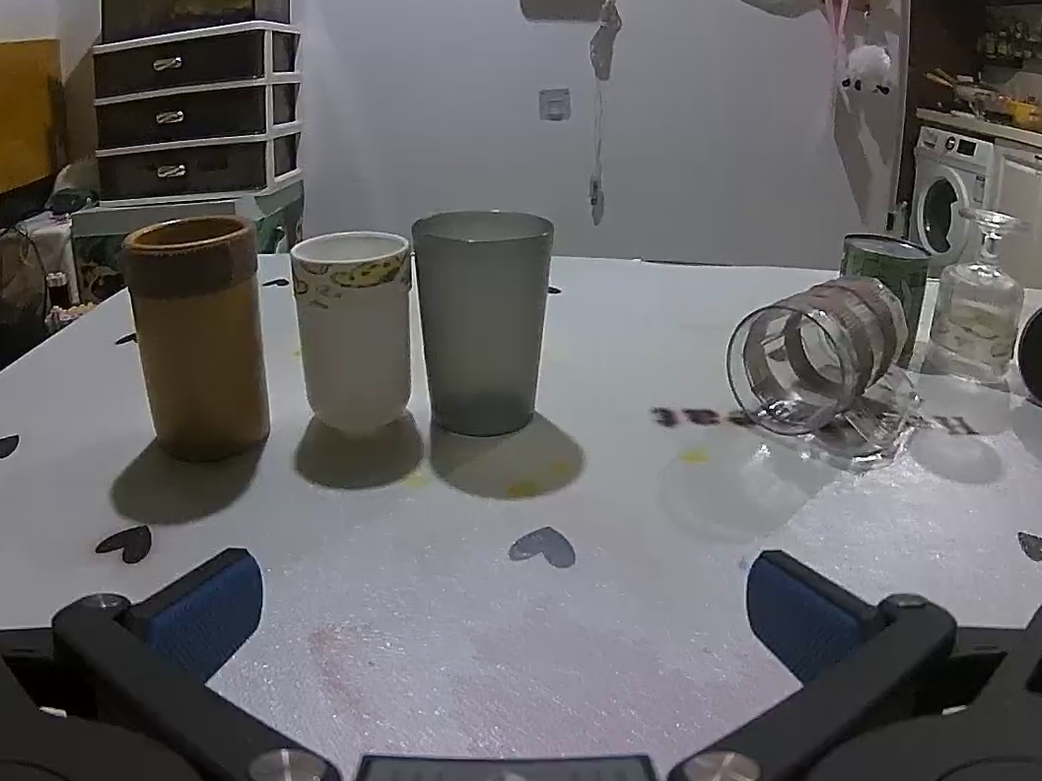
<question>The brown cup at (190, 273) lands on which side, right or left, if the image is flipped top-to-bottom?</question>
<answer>left</answer>
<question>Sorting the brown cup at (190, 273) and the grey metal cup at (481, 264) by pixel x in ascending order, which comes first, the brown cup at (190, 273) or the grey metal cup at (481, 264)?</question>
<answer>the brown cup</answer>
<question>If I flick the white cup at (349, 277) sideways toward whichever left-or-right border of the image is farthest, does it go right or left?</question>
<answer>right</answer>
